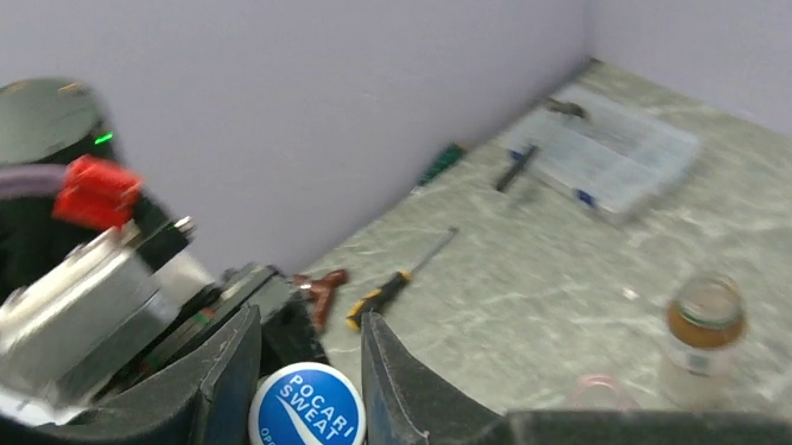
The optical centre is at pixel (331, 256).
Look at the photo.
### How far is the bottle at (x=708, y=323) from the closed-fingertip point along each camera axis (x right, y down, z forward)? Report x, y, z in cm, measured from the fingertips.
(28.3, 3.1, 22.6)

